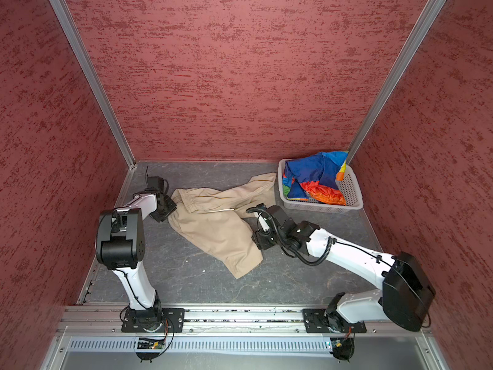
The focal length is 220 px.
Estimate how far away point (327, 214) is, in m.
1.03
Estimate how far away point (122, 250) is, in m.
0.51
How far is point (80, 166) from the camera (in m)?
0.85
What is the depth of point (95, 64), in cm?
87.8
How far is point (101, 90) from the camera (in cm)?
94.0
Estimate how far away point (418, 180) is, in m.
0.80
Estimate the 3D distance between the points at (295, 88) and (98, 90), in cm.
82.6
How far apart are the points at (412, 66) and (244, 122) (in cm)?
67.2
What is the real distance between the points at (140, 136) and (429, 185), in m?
1.22
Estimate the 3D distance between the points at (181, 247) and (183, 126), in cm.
57.2
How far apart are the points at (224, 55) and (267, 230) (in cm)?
66.1
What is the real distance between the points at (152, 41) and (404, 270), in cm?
101.4
